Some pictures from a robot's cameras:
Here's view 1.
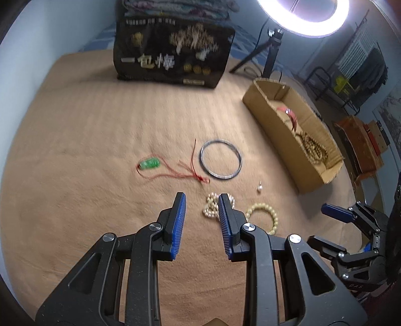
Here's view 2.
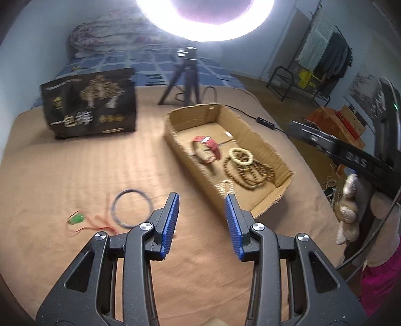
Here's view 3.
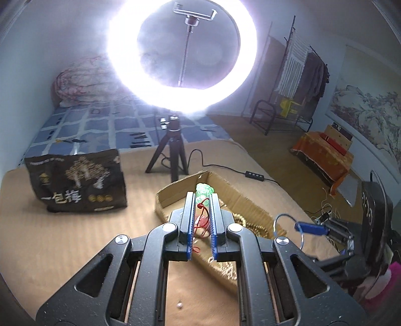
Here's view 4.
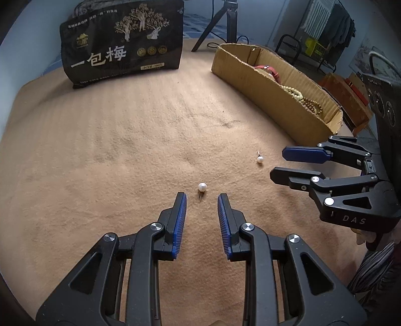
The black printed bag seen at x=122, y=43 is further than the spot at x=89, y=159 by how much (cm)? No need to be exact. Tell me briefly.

The gap is 4 cm.

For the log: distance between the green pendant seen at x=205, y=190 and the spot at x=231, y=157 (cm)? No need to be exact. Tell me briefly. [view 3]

That's roughly 46 cm.

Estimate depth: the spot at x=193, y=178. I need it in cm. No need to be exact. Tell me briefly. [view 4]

16 cm from the camera.

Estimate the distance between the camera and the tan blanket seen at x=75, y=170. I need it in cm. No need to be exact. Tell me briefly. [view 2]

It's 23 cm away.

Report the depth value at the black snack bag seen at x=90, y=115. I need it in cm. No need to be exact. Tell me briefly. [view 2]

I'd say 26 cm.

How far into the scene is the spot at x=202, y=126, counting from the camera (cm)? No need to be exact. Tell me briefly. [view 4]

20 cm from the camera.

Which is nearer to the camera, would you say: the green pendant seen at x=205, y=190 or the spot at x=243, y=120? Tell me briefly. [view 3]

The green pendant seen at x=205, y=190, I think.

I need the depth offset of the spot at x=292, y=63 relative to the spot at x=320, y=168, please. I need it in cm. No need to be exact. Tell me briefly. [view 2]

Close to 36 cm.

